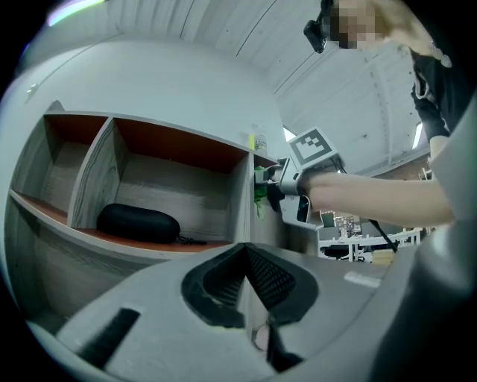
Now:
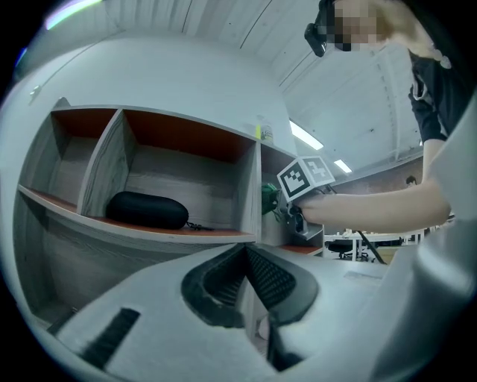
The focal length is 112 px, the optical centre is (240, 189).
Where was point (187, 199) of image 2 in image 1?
[179, 212]
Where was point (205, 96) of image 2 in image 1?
[199, 104]
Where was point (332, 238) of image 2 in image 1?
[327, 243]
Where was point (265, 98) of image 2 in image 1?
[259, 106]
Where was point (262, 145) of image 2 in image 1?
[255, 155]
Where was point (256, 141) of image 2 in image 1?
[249, 152]
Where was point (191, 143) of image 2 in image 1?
[184, 153]
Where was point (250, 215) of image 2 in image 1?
[243, 228]
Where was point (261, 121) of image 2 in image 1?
[255, 130]
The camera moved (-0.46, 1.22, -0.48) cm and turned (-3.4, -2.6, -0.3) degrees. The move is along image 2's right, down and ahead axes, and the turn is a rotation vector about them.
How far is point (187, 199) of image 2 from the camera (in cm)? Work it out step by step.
Match in image 1: (179, 212)
Lens distortion: too large to triangulate
Depth ≈ 27.4 cm
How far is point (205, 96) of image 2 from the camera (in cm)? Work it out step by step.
Match in image 1: (199, 104)
Lens distortion: too large to triangulate
Depth ≈ 37.8 cm
